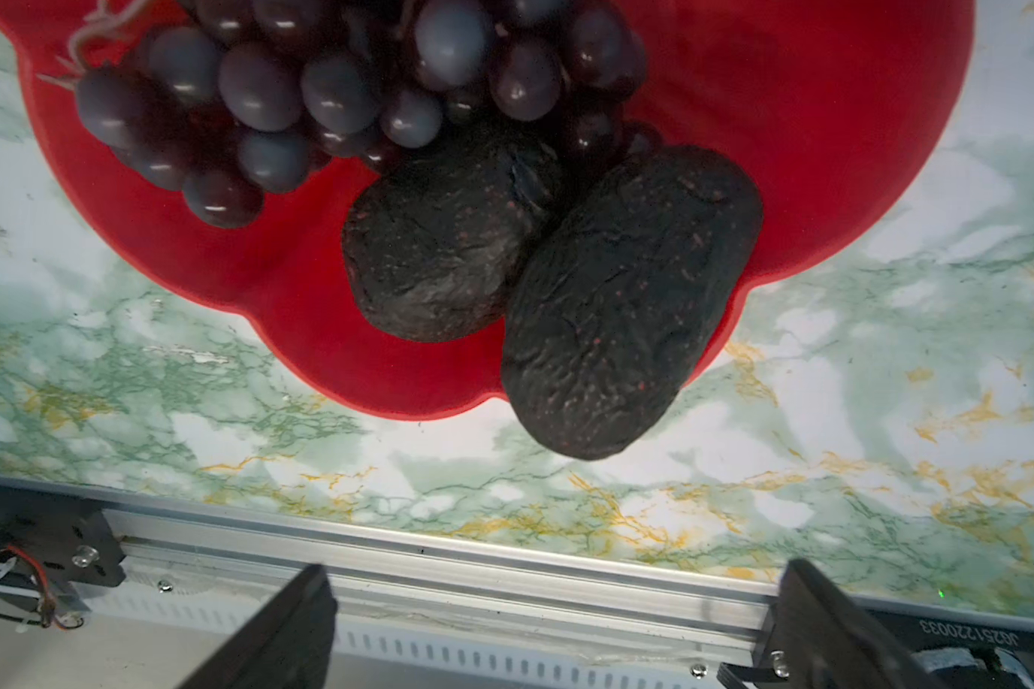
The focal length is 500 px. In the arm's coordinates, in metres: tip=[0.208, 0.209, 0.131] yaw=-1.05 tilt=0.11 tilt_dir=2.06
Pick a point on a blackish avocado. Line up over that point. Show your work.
Blackish avocado: pixel (626, 285)
Going straight down, the gripper lands at: (562, 439)
Offset right in the image ≈ 0.014 m
Offset up in the image ≈ 0.038 m
Image right, in the arm's axes = (cos(yaw), sin(yaw)) = (cos(-1.05), sin(-1.05)) = (0.498, -0.867)
Image up, in the arm's axes = (-sin(yaw), cos(yaw)) = (0.867, 0.498)
Move = offset right · image right + offset up · image up = 0.014 · (0.498, -0.867) + 0.038 · (0.867, 0.498) = (0.040, 0.007) m
Target = tip + move = (0.208, 0.209) + (0.040, 0.007) = (0.248, 0.216) m
Distance to move = √(0.040² + 0.007²) = 0.041 m
Already lined up (within 0.02 m)? 0.041 ≥ 0.02, so no
